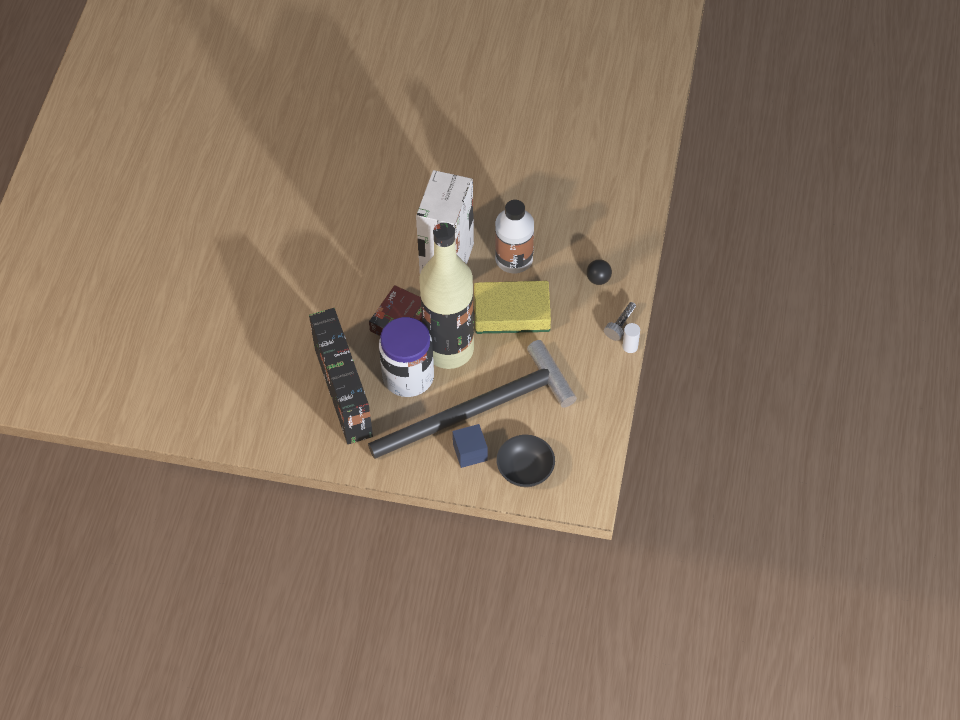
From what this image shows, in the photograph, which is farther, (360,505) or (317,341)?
(360,505)

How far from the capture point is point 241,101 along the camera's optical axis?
9.425 ft

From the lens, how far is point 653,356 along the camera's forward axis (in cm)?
356.4

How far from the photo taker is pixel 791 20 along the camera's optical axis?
404.9 cm

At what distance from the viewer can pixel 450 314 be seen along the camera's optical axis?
246.8 cm

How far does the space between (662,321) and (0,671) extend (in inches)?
58.81

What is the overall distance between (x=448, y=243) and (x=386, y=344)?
0.21 m

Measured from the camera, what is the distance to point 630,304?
2.63 metres

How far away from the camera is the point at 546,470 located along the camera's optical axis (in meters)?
2.49

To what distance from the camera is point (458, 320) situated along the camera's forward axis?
248.9 cm

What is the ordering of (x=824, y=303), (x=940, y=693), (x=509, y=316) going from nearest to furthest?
(x=509, y=316), (x=940, y=693), (x=824, y=303)

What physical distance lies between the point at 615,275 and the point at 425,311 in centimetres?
35.4

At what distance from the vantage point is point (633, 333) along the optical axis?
257.1 centimetres

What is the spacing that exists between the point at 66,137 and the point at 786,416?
1.53 m

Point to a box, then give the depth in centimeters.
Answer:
(447, 207), 254.4 centimeters

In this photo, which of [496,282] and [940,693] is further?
[940,693]

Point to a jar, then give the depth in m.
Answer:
(406, 357), 2.477 m

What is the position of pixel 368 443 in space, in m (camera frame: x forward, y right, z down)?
(2.505, -0.162, 0.122)

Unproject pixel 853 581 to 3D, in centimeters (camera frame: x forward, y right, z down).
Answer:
(329.5, 71.6, 42.4)
